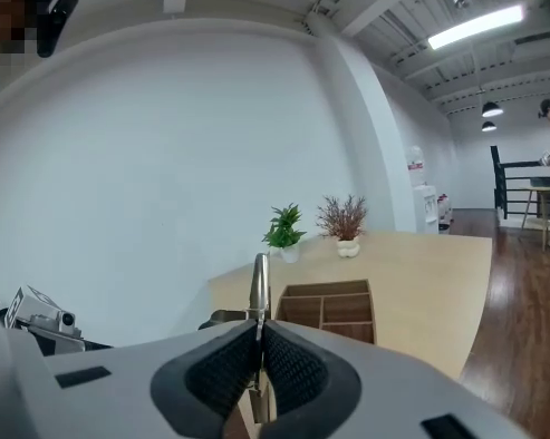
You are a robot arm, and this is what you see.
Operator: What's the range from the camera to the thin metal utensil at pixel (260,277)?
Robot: Its depth is about 13.6 cm.
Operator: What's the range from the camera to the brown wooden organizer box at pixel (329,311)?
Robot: Its depth is about 31.2 cm.
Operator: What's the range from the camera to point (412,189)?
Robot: Its depth is about 145.9 cm.
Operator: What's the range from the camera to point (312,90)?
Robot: Its depth is about 127.2 cm.
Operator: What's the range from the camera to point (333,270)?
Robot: Its depth is about 64.4 cm.
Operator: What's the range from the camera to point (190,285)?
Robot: Its depth is about 84.7 cm.
